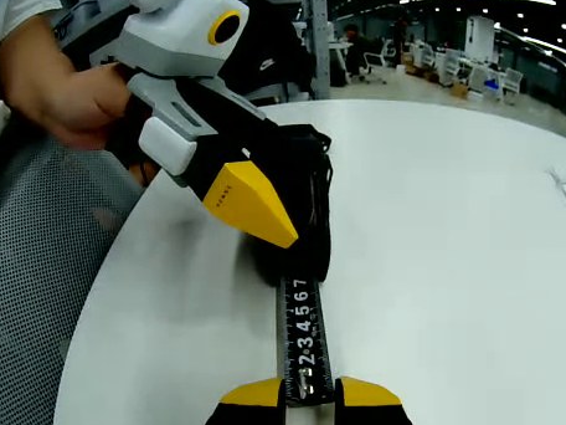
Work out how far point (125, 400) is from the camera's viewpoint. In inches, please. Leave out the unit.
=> 4.3
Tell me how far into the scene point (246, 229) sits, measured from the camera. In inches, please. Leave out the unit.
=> 5.1
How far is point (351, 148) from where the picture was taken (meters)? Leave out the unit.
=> 0.312
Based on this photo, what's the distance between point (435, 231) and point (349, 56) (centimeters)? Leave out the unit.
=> 349.7
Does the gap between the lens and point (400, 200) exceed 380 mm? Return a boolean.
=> false
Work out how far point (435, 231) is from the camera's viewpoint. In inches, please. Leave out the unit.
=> 7.4
